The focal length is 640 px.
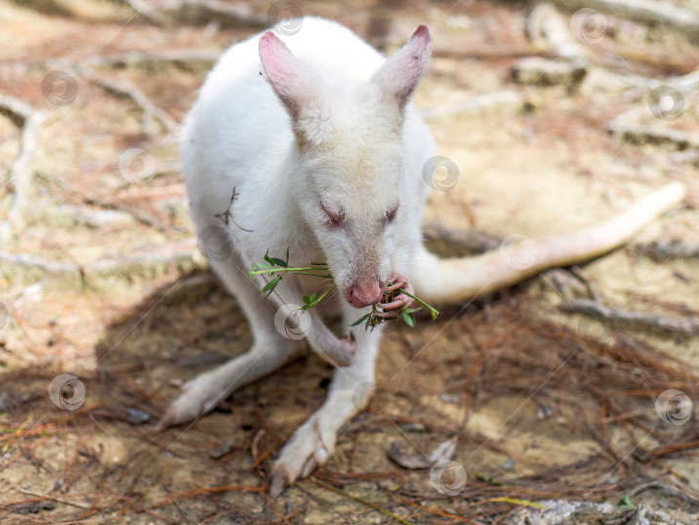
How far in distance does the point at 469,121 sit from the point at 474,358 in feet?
7.66

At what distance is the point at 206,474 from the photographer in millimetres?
2471

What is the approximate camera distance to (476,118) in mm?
4885

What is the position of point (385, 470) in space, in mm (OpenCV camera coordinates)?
(143, 826, 2559)

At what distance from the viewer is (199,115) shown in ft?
9.09

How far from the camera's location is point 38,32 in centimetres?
593

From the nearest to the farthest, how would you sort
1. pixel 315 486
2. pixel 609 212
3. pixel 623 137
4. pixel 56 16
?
pixel 315 486 < pixel 609 212 < pixel 623 137 < pixel 56 16

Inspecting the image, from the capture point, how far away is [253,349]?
3.00 metres

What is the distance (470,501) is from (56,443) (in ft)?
5.20

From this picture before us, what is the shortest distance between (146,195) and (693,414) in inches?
123

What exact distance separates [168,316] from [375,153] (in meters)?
1.85

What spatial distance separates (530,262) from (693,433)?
1.08 metres

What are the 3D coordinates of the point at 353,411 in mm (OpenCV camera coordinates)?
(17, 642, 2764)

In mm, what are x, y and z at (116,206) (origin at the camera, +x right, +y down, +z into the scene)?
(-1388, -336, 3831)

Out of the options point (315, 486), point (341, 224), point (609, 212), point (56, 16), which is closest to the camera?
point (341, 224)

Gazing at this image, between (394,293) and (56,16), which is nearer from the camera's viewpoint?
(394,293)

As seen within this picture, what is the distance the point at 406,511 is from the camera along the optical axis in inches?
91.4

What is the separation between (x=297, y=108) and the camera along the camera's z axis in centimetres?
194

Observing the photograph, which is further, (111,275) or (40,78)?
(40,78)

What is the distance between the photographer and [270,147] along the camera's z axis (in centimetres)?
231

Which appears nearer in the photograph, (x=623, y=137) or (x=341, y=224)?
(x=341, y=224)

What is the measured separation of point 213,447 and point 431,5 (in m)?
5.38

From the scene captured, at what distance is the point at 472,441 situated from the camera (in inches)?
106
